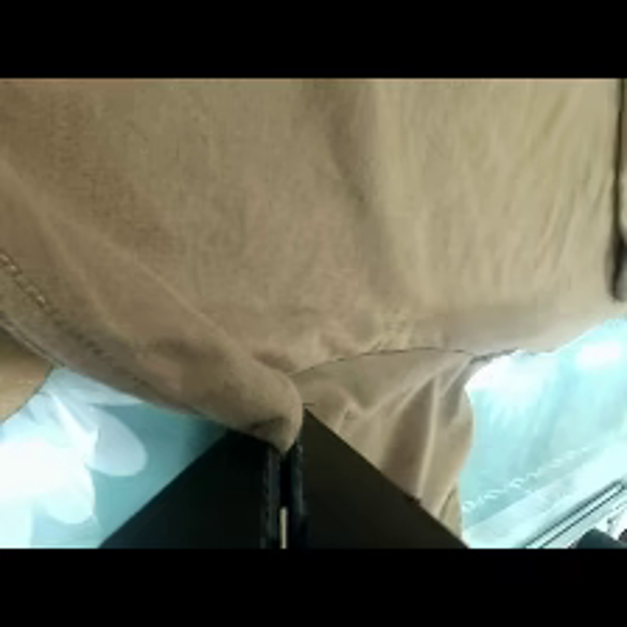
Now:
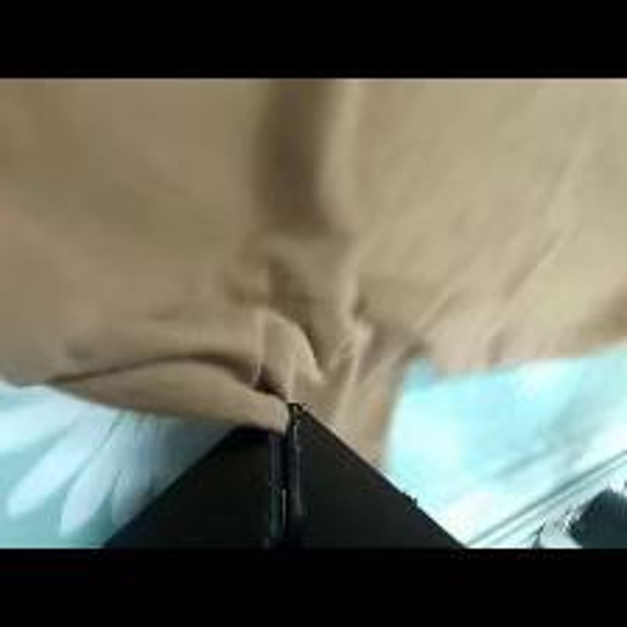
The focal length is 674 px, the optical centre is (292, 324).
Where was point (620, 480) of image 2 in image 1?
[605, 517]
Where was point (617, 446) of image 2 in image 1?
[600, 479]
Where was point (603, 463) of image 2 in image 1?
[587, 498]
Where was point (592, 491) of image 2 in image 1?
[576, 531]
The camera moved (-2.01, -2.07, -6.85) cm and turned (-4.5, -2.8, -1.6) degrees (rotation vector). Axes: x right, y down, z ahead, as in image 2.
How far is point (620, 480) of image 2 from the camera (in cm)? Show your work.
In image 1: (605, 517)
Lens distortion: small
With the camera's turn undone = (605, 517) rotated by (4.5, 2.8, 1.6) degrees = (634, 474)
Shift in x = 634 - 620 = 14 px
Pixels from centre = 634 - 292 = 342 px
Depth = (focal length * move right - pixels from centre * move ahead) / shift = (674 * (-2.01) - 342 * (-6.85)) / 14 = (-1354.74 - (-2342.7)) / 14 = 987.96 / 14 = 70.6 cm
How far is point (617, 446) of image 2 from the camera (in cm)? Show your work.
In image 1: (600, 479)
Lens distortion: small
With the camera's turn undone = (600, 479) rotated by (4.5, 2.8, 1.6) degrees = (632, 436)
Shift in x = 632 - 617 = 15 px
Pixels from centre = 632 - 292 = 340 px
Depth = (focal length * move right - pixels from centre * move ahead) / shift = (674 * (-2.01) - 340 * (-6.85)) / 15 = (-1354.74 - (-2329)) / 15 = 974.26 / 15 = 65.0 cm
